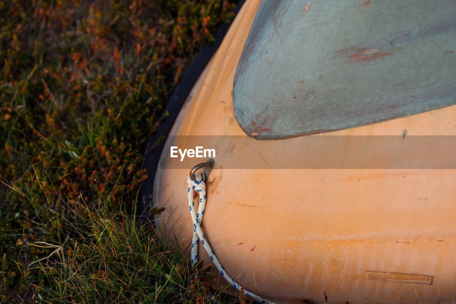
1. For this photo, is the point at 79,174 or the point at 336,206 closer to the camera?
the point at 336,206
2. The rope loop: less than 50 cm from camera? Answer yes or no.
no
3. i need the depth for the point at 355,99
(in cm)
102.0 cm
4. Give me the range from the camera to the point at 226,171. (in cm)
112.7 cm
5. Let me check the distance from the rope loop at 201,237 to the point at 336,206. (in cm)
27.0 cm
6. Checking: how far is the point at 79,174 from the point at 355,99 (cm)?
71.0 cm
